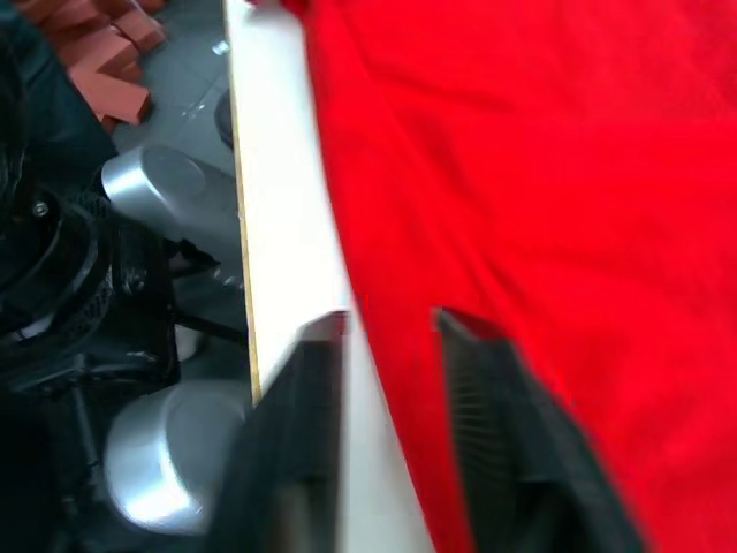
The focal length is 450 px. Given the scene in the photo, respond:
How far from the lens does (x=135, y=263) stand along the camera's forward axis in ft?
0.904

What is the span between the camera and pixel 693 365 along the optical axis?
132 mm

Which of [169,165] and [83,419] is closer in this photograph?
[83,419]

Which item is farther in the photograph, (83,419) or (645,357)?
(83,419)

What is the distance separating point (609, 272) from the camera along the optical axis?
15.0 centimetres

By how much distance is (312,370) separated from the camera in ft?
0.245

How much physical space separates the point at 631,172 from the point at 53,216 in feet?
0.875

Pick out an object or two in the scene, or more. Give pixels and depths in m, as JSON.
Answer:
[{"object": "plain red cotton t-shirt", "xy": [553, 173], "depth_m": 0.171}]

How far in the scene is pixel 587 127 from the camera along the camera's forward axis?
18.0 cm

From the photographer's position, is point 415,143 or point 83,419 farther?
point 83,419

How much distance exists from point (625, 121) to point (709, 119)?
1.28 inches

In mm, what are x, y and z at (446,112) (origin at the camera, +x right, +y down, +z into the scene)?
(33, -68, 190)

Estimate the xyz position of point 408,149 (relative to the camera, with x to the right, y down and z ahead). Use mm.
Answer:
(16, -50, 183)

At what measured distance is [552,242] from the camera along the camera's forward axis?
0.157m

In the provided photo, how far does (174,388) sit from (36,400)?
72 mm

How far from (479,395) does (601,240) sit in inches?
4.29

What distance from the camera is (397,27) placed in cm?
22.1

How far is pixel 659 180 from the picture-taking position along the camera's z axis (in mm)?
167
